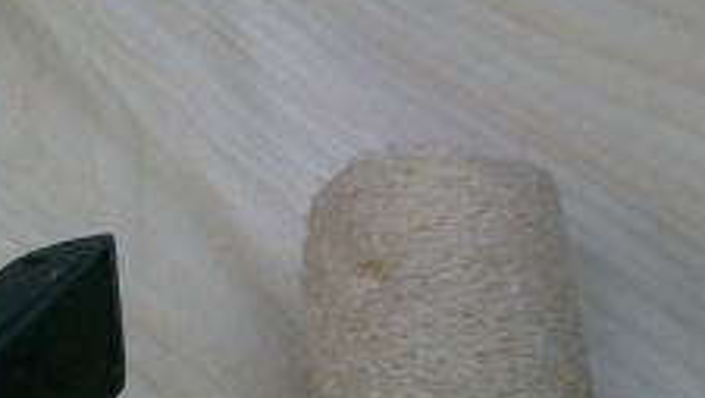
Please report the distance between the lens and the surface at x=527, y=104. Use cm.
Measured from the camera, the surface at x=527, y=104 is 17.0 cm away.
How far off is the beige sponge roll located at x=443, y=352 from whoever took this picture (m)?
Measured from the camera, the beige sponge roll located at x=443, y=352 is 0.094 m away.
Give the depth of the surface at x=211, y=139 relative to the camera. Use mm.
The depth of the surface at x=211, y=139 is 167 mm.
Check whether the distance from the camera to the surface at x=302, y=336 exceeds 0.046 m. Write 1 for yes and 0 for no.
1
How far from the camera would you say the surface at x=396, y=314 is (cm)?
Looking through the camera, the surface at x=396, y=314 is about 9.9 cm away.
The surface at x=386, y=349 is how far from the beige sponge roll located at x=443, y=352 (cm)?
distance from the beige sponge roll located at x=443, y=352 to the surface at x=386, y=349 is roughly 0.8 cm
